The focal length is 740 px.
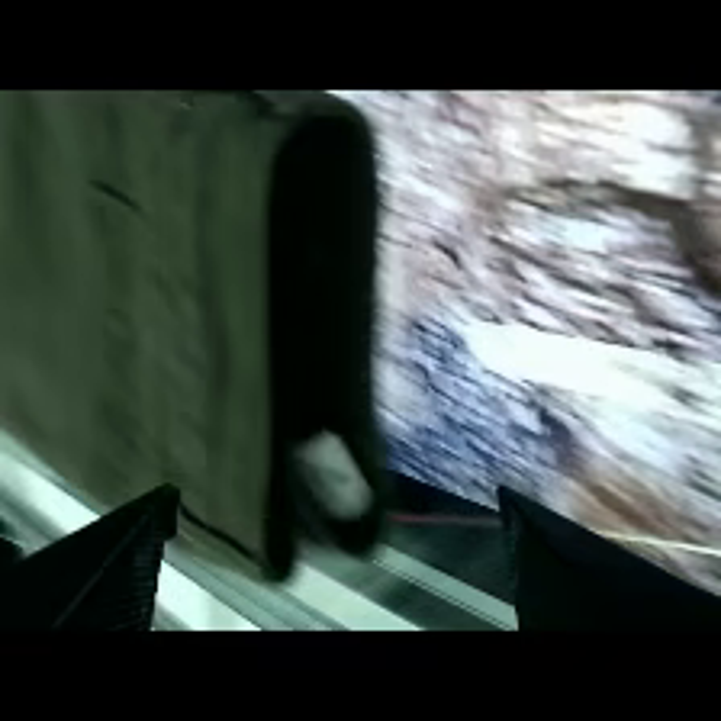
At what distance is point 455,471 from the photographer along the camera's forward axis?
289 mm

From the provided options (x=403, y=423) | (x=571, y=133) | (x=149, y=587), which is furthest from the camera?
(x=403, y=423)

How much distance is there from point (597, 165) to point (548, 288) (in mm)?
39

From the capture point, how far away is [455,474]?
289 millimetres

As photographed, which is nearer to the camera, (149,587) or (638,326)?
(149,587)

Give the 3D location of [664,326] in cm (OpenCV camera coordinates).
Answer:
(10.2, -2.1, 21.4)

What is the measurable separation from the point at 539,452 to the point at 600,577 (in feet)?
0.363

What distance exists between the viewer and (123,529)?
0.147 meters

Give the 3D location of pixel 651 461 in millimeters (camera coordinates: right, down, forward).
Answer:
(105, 19, 229)

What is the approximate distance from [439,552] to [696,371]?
136 millimetres

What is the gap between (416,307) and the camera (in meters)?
0.275

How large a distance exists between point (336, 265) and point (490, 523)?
12.5 cm

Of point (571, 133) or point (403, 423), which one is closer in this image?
point (571, 133)

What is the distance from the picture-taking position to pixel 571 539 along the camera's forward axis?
6.46 inches

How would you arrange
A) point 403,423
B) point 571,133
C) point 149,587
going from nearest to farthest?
point 149,587 < point 571,133 < point 403,423

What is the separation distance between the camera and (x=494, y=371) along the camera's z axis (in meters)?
0.261

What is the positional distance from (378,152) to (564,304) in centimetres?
8.8

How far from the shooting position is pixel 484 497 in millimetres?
283

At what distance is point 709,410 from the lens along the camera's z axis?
20.9 cm

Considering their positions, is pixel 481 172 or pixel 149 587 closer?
pixel 149 587

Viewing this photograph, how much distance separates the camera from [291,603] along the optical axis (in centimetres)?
40.2

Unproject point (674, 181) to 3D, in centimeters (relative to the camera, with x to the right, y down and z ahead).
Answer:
(9.8, -5.9, 20.1)

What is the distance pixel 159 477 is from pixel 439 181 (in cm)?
21.2
